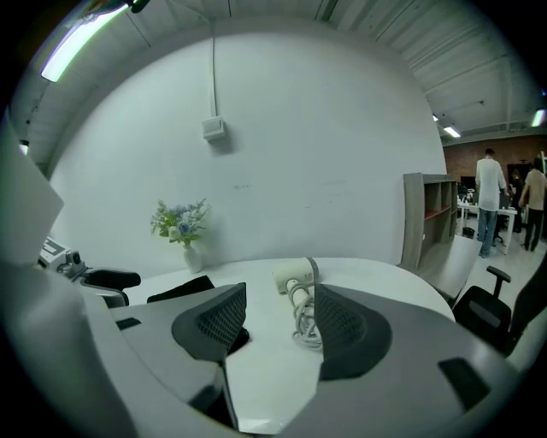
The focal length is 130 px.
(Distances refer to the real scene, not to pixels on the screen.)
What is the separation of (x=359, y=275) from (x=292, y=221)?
34.0 cm

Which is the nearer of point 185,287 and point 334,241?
point 185,287

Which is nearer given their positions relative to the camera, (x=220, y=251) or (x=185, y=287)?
(x=185, y=287)

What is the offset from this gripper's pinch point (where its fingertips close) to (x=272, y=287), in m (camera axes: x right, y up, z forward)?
(-0.001, -0.148, 0.259)

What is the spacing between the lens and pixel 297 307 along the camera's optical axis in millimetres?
218

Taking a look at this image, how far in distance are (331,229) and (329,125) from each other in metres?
0.520

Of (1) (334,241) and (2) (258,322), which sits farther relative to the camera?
(1) (334,241)

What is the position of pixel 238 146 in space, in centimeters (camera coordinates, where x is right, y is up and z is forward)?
(-15.3, 31.6, 49.8)

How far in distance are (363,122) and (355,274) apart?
30.92 inches

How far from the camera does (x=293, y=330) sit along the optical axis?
21.1 centimetres

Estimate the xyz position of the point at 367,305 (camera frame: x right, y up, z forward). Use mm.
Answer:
(55, -50, 58)

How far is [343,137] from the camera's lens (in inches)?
21.25

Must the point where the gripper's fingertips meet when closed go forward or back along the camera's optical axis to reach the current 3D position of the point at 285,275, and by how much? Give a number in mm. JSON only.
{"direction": "forward", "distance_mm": 205}

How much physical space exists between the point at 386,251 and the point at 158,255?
1.348 m

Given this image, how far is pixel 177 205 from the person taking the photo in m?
0.427

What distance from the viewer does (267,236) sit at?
570 mm

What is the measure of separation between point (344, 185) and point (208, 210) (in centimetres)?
64.3

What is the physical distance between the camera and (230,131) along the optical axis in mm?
482

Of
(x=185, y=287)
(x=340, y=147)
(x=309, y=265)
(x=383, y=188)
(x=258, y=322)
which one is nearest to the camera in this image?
(x=258, y=322)

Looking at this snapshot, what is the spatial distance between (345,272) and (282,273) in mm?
210

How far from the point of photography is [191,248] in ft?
1.659

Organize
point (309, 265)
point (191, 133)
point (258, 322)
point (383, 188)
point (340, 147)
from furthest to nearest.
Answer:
point (383, 188)
point (340, 147)
point (191, 133)
point (309, 265)
point (258, 322)

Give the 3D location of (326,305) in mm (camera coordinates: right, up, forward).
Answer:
(40, -67, 86)

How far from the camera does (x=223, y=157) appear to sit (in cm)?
49.8

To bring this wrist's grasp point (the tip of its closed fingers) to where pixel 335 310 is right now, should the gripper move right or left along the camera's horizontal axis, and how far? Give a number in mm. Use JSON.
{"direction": "right", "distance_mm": 49}

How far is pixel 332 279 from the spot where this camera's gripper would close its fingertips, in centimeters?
32.1

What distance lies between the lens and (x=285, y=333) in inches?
8.22
